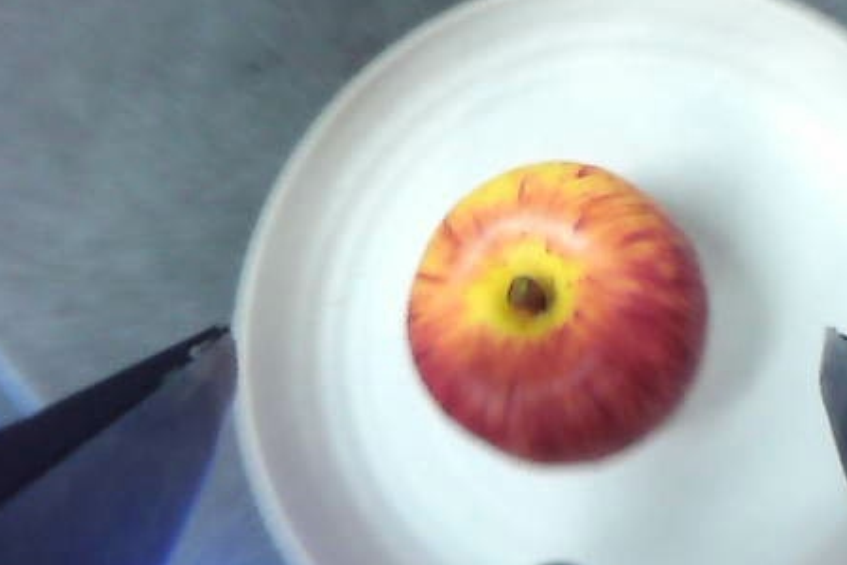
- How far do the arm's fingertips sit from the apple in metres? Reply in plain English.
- Approximately 0.04 metres.
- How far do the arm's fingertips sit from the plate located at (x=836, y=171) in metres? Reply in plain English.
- Approximately 0.14 metres.
